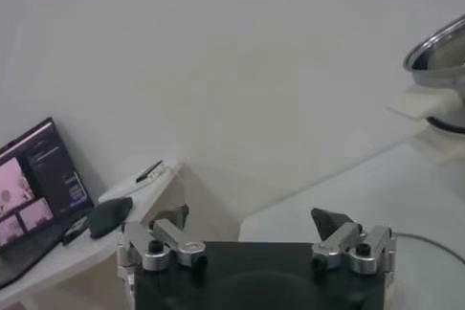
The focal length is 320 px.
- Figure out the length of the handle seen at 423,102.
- 7.0 centimeters end to end.
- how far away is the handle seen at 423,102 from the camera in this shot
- The depth is 32.8 centimeters.
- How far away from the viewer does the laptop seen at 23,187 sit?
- Maybe 81.2 centimeters.
